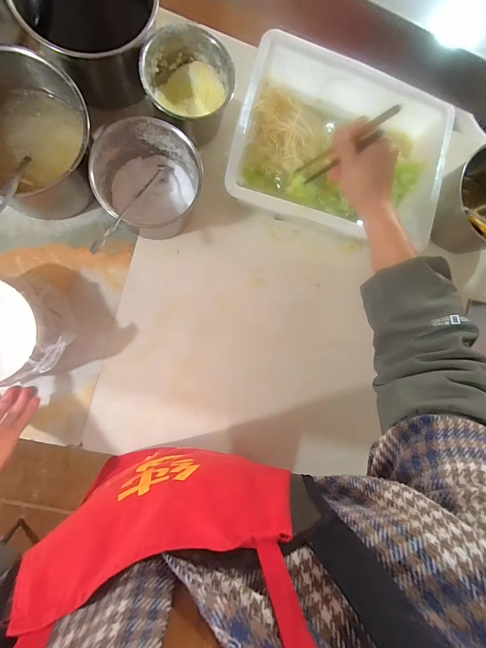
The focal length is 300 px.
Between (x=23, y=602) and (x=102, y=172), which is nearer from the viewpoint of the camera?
(x=23, y=602)

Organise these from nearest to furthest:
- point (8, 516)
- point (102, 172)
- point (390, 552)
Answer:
1. point (390, 552)
2. point (102, 172)
3. point (8, 516)

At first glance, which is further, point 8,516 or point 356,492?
point 8,516

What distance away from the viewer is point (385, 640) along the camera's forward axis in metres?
0.155

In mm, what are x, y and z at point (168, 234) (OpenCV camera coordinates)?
(-135, -161, 548)

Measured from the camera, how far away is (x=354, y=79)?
55.2 cm

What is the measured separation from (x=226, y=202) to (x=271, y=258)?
0.490ft

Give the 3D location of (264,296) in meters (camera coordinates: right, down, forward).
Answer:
(0.041, -0.053, 0.597)

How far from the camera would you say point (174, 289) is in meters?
0.559

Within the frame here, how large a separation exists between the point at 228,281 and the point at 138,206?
0.206 m

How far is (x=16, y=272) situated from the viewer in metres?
0.513

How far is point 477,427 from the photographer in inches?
10.43

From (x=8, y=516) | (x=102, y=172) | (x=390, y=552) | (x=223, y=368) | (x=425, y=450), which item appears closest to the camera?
(x=390, y=552)

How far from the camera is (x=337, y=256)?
0.613 meters

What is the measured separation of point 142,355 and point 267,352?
0.236 meters

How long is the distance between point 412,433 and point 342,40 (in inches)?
31.66

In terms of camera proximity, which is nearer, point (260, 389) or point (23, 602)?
point (23, 602)

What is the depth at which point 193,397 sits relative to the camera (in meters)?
0.560

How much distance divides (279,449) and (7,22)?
0.843 meters

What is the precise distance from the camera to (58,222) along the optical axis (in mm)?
523

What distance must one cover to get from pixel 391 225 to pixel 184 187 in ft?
1.165

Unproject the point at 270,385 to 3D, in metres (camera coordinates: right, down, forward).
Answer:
(0.054, 0.123, 0.600)

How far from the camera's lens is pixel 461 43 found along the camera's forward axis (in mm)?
831
